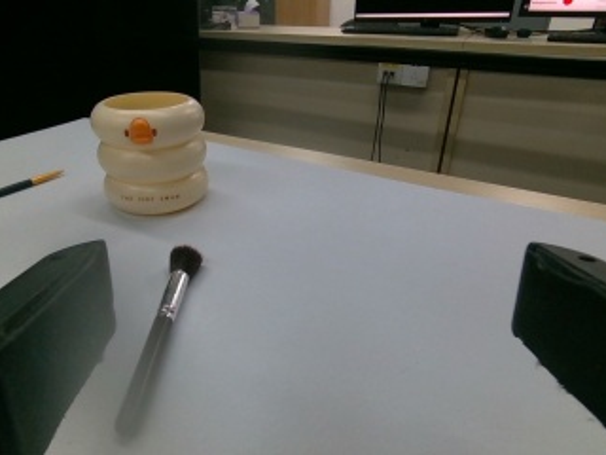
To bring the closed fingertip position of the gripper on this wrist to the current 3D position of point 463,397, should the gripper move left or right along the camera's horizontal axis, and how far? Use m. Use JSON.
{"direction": "right", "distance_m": 0.081}

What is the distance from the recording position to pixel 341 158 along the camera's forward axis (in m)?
0.601

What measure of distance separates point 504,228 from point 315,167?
21.9cm

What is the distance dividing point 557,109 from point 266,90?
1.022 m

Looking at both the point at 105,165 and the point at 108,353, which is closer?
the point at 108,353

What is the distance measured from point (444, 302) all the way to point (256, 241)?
15.3 centimetres

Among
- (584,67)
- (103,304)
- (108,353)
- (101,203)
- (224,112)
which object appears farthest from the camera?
(224,112)

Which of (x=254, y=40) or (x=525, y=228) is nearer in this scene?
(x=525, y=228)

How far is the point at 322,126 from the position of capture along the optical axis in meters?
1.641

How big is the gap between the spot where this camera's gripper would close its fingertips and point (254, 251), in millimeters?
226

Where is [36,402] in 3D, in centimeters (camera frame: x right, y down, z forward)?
(-4.0, 2.6, 5.8)

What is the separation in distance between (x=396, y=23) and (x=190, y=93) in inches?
36.44

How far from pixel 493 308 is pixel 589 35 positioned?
1.559 m

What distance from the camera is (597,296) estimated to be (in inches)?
2.85

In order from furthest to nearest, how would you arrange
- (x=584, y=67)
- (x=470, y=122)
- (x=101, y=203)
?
(x=470, y=122) > (x=584, y=67) > (x=101, y=203)

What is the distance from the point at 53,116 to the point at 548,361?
4.050 ft

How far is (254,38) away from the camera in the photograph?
4.084 feet

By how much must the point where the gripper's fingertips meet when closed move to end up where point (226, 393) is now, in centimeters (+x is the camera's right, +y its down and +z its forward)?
(-4.2, 8.0, 10.0)

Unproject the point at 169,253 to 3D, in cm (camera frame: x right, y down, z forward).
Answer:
(-10.8, 2.1, 32.6)

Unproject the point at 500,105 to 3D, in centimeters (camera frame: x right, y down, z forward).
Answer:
(64.7, -40.2, 139.1)

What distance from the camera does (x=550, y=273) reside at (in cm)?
8.2

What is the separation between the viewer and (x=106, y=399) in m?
0.204

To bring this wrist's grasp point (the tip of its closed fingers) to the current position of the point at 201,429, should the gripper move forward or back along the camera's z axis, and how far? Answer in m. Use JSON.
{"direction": "forward", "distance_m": 0.081}

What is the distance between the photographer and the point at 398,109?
1501mm

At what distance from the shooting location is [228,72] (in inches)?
67.18

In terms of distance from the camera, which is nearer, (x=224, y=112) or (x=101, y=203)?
(x=101, y=203)

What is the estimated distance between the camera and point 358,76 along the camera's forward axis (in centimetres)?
150.5
